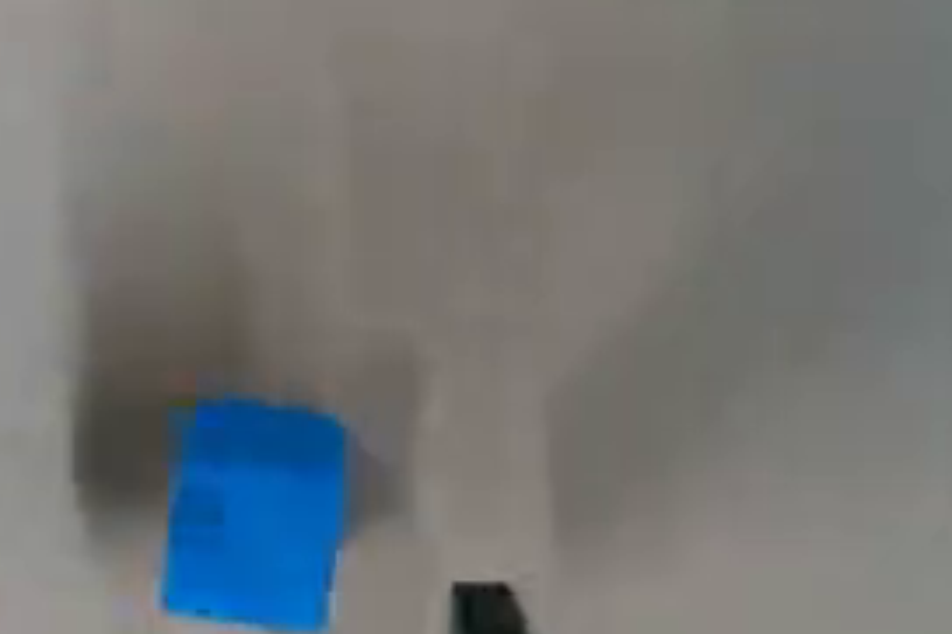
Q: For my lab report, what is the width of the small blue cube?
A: 1.9 centimetres
